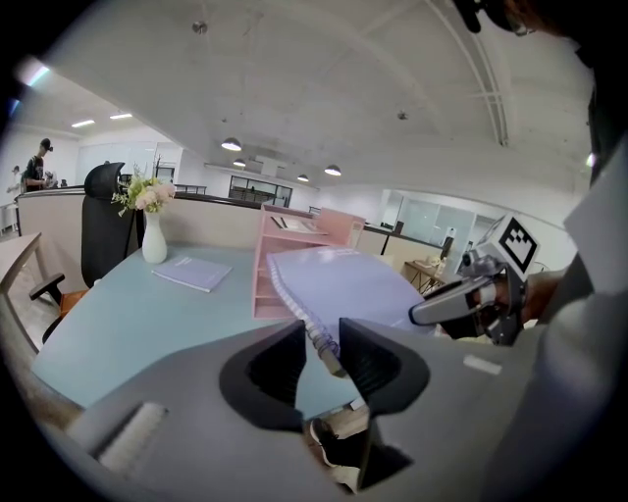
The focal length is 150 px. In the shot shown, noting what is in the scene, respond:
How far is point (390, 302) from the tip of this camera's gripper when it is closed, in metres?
0.090

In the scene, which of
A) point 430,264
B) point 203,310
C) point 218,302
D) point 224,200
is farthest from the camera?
point 430,264

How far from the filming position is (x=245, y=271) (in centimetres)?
58.2

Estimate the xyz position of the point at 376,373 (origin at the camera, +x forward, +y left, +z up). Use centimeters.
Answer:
(6.4, -3.4, -7.0)

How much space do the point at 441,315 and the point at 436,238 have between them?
5403mm

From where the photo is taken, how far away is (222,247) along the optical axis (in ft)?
2.389

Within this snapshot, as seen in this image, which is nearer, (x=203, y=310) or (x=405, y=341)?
(x=405, y=341)

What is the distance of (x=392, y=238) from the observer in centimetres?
133.6

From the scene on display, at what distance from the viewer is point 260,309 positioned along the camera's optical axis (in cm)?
39.7

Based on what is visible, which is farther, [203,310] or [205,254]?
[205,254]

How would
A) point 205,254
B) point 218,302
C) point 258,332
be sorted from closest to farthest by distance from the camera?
point 258,332 < point 218,302 < point 205,254

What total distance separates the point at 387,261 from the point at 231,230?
1.155 m

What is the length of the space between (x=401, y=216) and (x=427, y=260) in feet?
12.408

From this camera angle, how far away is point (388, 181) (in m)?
3.787

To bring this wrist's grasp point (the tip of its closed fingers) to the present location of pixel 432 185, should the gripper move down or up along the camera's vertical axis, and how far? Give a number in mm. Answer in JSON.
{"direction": "up", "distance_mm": 1530}

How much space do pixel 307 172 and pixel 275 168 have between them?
1.433 metres

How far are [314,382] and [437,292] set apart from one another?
0.938ft

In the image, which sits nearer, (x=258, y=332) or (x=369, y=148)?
(x=258, y=332)

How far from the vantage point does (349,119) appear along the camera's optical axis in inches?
113.13

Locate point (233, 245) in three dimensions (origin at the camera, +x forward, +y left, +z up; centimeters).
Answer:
(77.0, 46.8, 1.7)

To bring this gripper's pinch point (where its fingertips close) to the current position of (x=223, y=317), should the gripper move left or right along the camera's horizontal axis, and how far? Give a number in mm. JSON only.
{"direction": "left", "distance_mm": 251}

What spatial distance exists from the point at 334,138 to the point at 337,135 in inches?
6.84

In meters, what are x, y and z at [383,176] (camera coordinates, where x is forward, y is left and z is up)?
(3.904, -2.004, 2.135)

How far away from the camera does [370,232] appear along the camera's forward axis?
3.887 feet

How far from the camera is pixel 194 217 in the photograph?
2.078 ft

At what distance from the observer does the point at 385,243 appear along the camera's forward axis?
131.4cm

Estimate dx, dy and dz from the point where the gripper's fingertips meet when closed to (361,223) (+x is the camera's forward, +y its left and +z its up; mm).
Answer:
(343, -138, 135)
